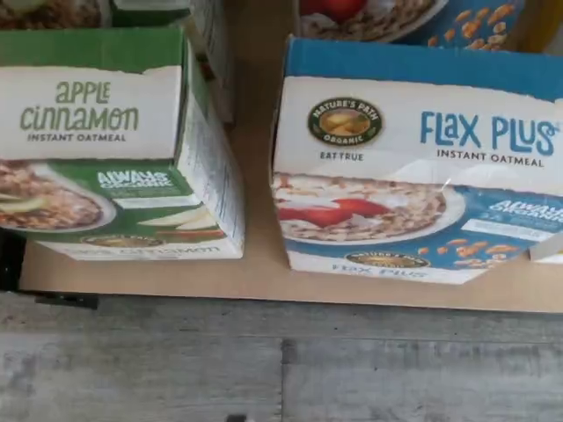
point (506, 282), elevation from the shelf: 0.000 metres
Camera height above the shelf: 0.400 metres
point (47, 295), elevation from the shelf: 0.000 metres
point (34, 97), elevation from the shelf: 0.201 metres
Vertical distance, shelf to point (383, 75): 0.203 metres
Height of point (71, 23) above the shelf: 0.135 metres
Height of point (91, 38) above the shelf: 0.199 metres
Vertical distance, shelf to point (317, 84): 0.203 metres
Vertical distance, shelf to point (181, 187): 0.180 metres
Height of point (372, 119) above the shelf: 0.204 metres
